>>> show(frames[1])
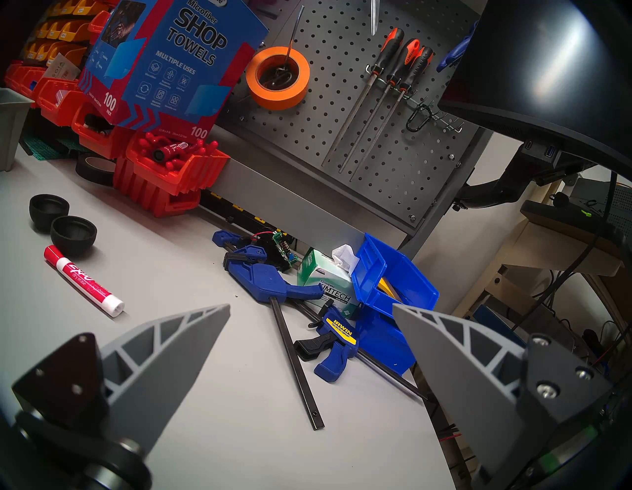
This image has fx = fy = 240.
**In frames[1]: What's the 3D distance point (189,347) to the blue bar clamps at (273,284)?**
30.7 cm

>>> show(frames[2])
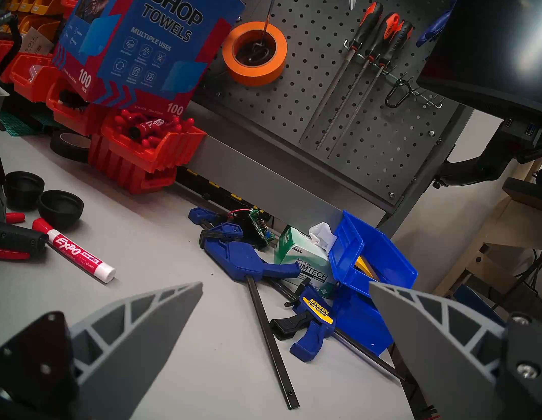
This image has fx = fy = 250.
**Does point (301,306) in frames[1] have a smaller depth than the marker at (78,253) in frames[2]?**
No

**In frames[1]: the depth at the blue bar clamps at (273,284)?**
38.3 cm

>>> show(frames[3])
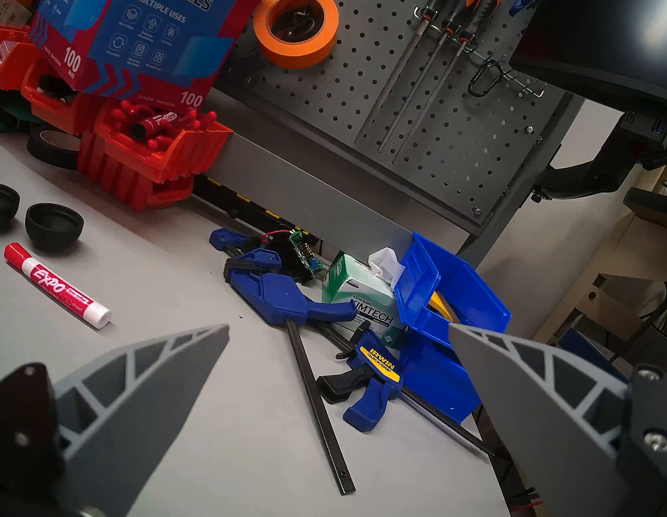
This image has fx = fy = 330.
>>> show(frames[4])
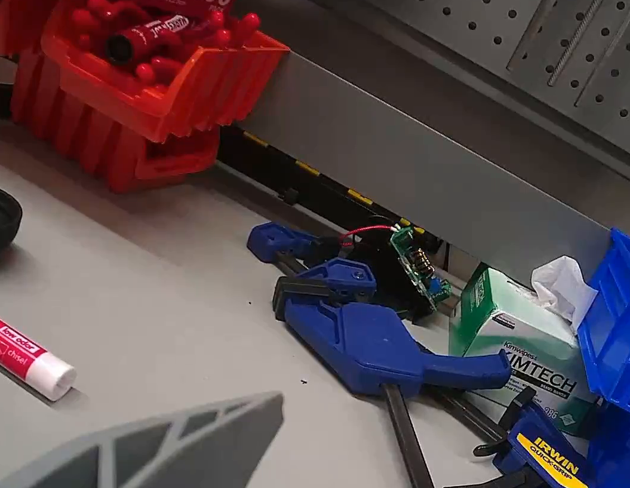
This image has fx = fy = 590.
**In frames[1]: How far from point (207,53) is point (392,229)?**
50.1 cm

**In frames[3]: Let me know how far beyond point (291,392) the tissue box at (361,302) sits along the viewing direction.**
14.2 cm

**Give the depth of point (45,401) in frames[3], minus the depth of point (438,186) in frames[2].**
-45.4 cm

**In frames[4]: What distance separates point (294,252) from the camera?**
51.7 cm

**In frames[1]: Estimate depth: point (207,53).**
30.7 cm

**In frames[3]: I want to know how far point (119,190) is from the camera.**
44.0 cm

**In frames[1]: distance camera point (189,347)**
7.8 cm

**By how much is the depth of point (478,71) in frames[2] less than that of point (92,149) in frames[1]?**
9.2 cm

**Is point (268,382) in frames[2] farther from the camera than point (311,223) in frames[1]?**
No

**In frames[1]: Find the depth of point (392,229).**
57.4 cm

